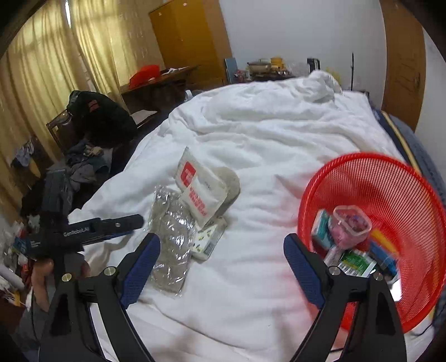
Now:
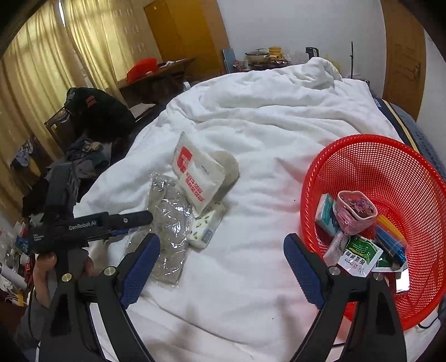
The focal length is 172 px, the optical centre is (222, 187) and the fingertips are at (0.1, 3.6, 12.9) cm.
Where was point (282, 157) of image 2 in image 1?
[281, 174]
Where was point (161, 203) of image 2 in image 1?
[164, 216]
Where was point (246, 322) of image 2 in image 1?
[244, 328]
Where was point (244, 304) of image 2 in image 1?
[243, 313]
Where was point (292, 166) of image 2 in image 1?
[291, 183]
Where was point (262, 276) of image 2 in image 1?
[260, 287]
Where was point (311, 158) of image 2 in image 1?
[310, 175]
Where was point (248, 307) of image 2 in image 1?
[247, 315]
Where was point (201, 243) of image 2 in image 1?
[203, 256]
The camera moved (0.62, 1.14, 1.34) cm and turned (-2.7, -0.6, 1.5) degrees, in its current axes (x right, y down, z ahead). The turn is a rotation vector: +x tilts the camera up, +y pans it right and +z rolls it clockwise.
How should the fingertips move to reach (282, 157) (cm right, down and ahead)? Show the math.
Same point in image 1: (281, 174)
Lens distortion: small
Corrected for the turn = (281, 174) rotated by (2.7, 0.6, -1.5) degrees = (283, 164)
Parallax in y = 164 - 157 = 7 px, too small to triangulate
Depth: about 28.5 cm
Right of the camera: about 10.5 cm
Down from the camera: about -5.2 cm
From the fingertips = (right, down, depth) - fingertips = (10.5, -5.2, 28.5) - (0.1, 3.6, 12.9) = (10.4, -8.8, 15.6) cm
Between the fingers? no
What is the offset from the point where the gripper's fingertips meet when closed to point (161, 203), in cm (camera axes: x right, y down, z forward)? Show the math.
Same point in image 1: (164, 216)
Lens distortion: small
Corrected for the turn = (164, 216) rotated by (2.7, 0.6, -1.5) degrees = (167, 209)
Parallax in x = 167 - 161 = 6 px, too small to triangulate
Depth: about 26.7 cm
Right of the camera: about -10.0 cm
Down from the camera: about 2.7 cm
From the fingertips = (right, down, depth) - fingertips = (-10.0, 2.7, 26.7) - (0.1, 3.6, 12.9) = (-10.1, -0.9, 13.8) cm
Between the fingers? no
